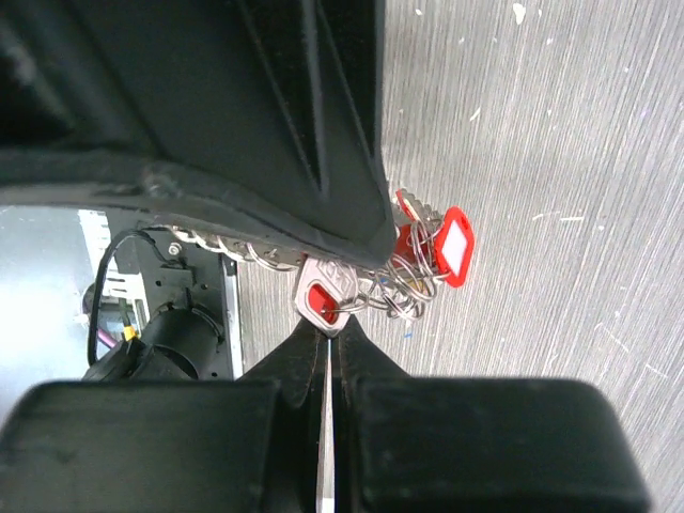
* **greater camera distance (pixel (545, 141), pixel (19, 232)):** pixel (19, 232)
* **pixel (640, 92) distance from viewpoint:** 27.9 cm
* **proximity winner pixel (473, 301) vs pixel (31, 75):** pixel (31, 75)
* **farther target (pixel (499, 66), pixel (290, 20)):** pixel (499, 66)
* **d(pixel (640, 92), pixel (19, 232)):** 49.2 cm
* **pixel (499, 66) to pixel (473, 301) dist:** 18.6 cm
